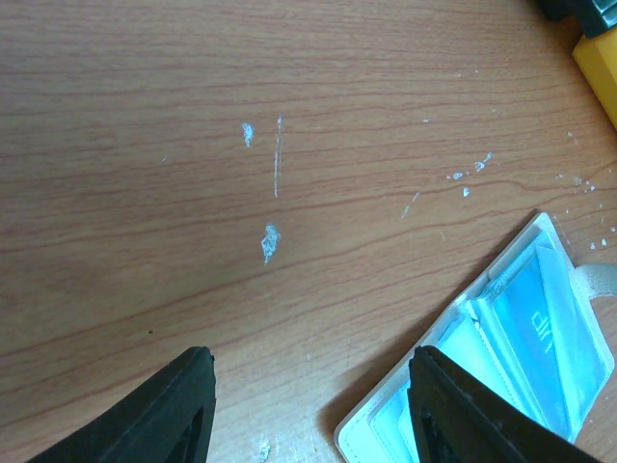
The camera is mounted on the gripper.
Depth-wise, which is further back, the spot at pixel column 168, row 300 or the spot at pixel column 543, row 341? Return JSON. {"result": "spot at pixel column 543, row 341"}
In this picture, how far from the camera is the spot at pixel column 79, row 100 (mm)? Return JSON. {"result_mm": 109}
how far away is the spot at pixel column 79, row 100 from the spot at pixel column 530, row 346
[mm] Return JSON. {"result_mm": 206}
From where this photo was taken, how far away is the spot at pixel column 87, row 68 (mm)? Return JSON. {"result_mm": 111}
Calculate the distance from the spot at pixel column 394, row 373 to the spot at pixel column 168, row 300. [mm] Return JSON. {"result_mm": 89}
